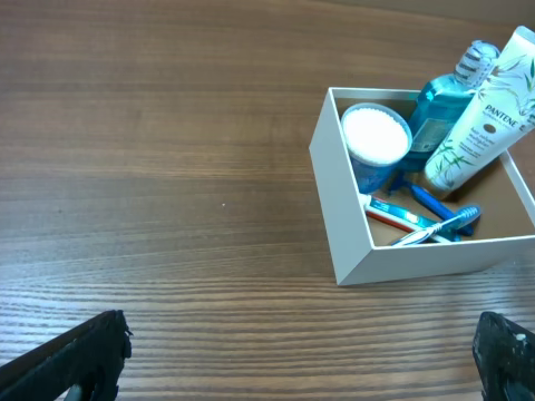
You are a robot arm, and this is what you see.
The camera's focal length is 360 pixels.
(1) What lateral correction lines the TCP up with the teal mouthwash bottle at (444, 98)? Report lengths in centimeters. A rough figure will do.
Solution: 14 centimeters right.
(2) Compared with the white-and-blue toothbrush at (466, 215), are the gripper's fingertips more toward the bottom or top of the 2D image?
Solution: The gripper's fingertips are closer to the bottom edge than the white-and-blue toothbrush at (466, 215).
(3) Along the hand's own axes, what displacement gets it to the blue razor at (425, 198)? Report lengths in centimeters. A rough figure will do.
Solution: Move 15 centimeters right, 12 centimeters down and 33 centimeters forward.
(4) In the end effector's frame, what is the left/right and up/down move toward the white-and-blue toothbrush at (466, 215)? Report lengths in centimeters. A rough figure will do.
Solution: It's 19 centimeters right and 12 centimeters down.
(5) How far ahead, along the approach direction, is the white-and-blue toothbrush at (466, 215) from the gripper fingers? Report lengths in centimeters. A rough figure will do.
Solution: About 29 centimeters, forward only.
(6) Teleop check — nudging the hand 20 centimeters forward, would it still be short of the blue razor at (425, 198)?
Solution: yes
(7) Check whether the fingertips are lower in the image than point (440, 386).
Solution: No.
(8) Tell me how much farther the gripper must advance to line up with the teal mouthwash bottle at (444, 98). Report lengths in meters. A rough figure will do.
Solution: Estimated 0.31 meters.
